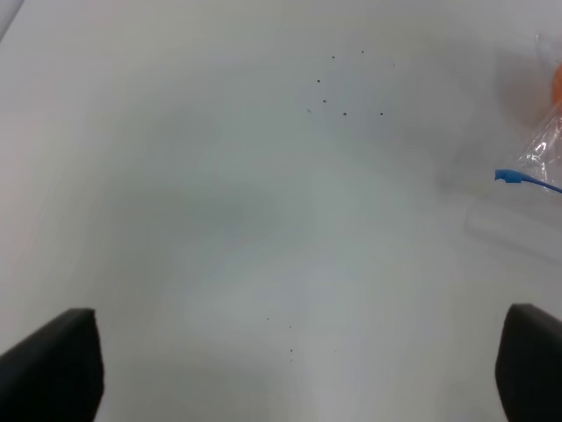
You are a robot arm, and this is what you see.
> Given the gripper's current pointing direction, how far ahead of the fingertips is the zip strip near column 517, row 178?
approximately 31.1 centimeters
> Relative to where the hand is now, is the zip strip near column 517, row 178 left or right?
right
